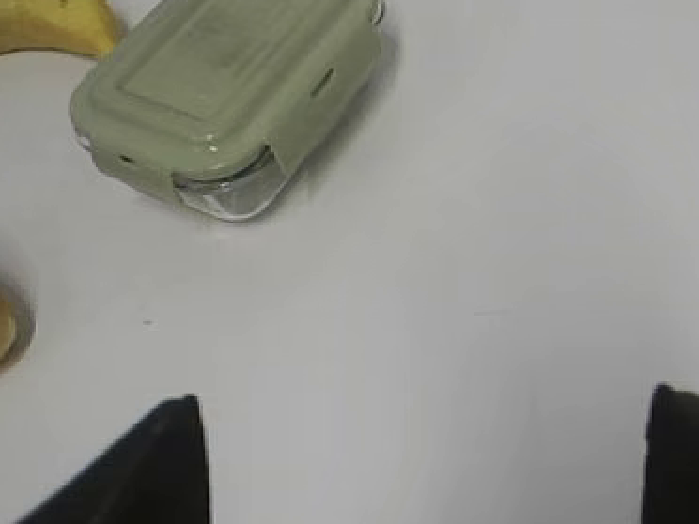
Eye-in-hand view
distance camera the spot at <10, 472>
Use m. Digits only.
0.387
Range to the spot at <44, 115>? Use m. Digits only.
0.507
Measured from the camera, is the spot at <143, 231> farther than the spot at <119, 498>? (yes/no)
Yes.
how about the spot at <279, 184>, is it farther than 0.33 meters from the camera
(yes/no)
Yes.
